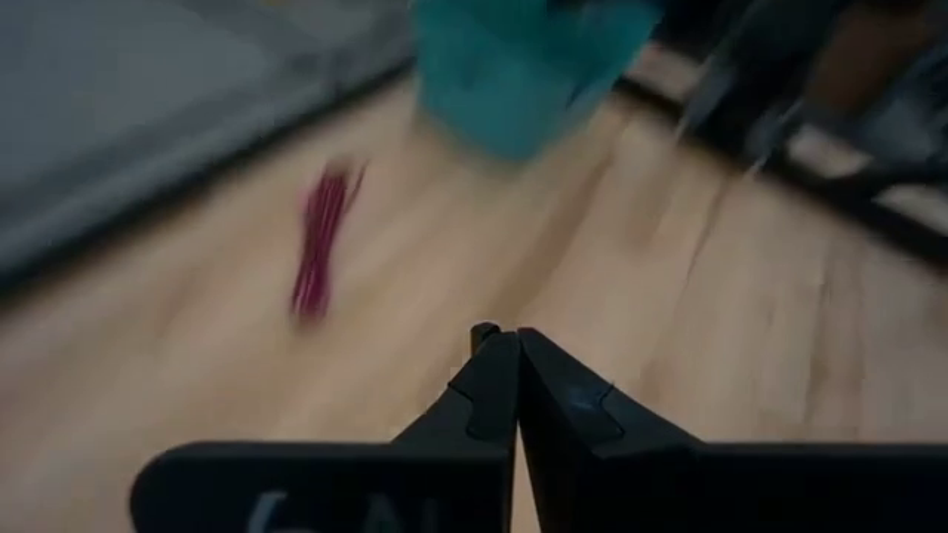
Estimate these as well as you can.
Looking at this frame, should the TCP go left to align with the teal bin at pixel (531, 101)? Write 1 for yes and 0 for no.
0
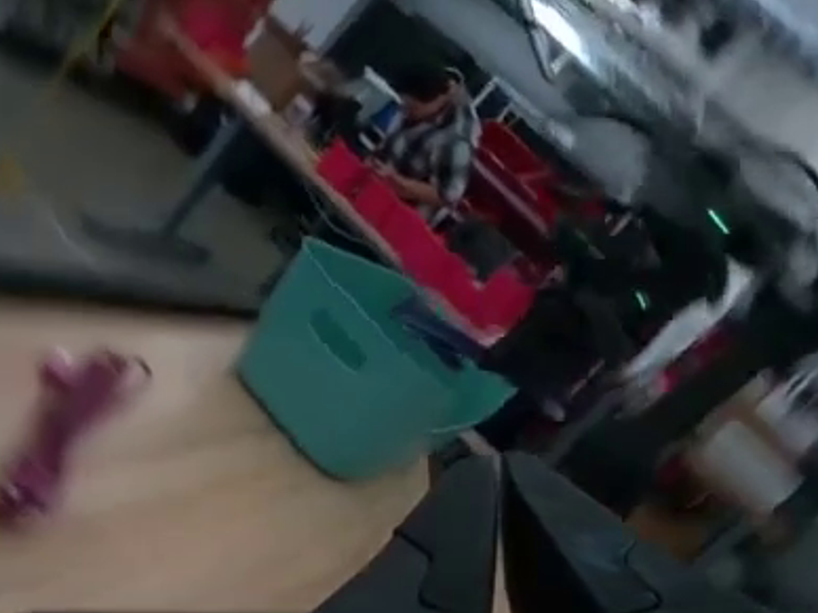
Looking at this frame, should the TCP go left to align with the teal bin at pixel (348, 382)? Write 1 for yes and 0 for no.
1
